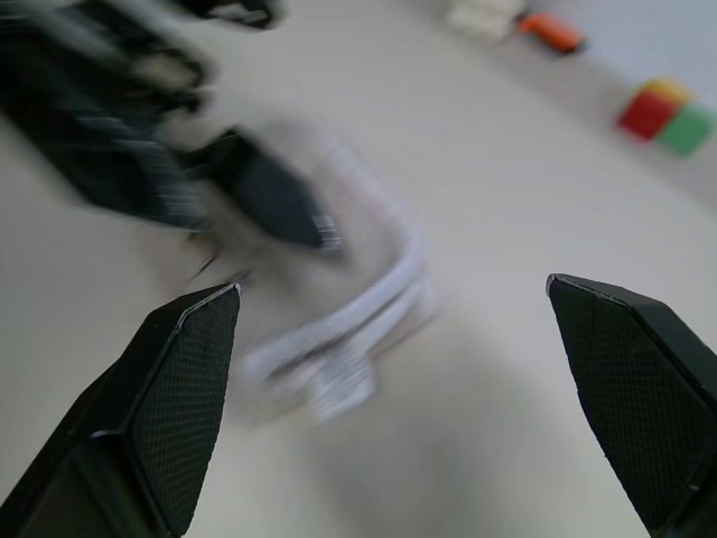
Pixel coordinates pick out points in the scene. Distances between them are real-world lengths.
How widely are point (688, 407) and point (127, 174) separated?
12.5 centimetres

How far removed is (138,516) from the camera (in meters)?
0.060

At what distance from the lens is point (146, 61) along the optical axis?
136 millimetres

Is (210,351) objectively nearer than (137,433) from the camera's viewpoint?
No

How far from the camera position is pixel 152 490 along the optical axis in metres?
0.061

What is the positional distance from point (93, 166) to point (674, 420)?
0.133m

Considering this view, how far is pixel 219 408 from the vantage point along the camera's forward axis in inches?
3.38

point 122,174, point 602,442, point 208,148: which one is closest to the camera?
point 602,442

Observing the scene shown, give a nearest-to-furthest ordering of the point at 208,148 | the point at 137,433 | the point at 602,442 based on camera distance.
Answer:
the point at 137,433 → the point at 602,442 → the point at 208,148

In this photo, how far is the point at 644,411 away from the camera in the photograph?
0.069 m

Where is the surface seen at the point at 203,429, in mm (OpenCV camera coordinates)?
(-26, 28, 77)

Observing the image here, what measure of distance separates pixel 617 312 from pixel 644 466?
0.081ft

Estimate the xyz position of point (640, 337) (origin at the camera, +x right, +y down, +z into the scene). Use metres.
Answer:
(0.046, 0.011, 0.071)

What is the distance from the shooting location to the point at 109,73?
0.394 feet

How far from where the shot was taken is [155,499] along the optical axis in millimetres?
61

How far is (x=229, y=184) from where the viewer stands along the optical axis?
176mm

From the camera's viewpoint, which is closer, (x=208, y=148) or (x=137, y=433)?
(x=137, y=433)

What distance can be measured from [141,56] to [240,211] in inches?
2.45

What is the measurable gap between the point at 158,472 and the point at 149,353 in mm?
17

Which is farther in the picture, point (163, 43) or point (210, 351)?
point (163, 43)

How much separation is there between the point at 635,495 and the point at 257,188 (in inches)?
5.92

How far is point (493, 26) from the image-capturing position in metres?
0.554

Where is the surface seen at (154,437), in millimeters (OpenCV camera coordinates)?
(-28, 24, 61)
